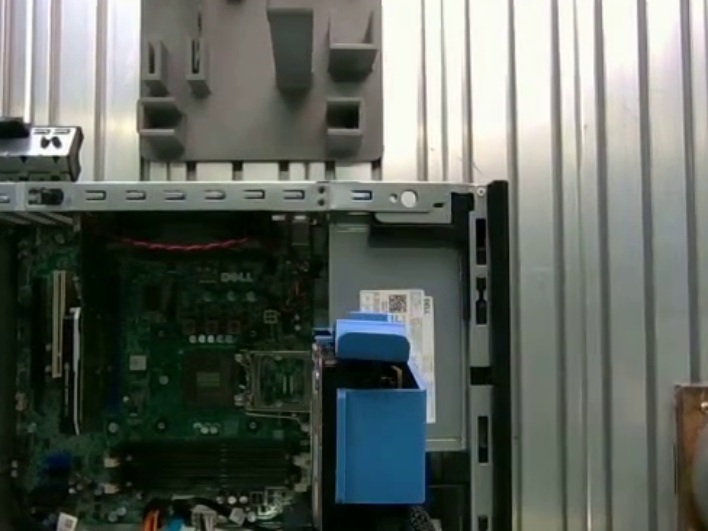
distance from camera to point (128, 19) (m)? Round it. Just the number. 0.49
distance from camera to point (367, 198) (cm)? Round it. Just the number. 32
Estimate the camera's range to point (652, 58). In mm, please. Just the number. 528
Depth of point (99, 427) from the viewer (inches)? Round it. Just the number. 18
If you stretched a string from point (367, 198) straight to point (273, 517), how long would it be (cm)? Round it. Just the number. 28
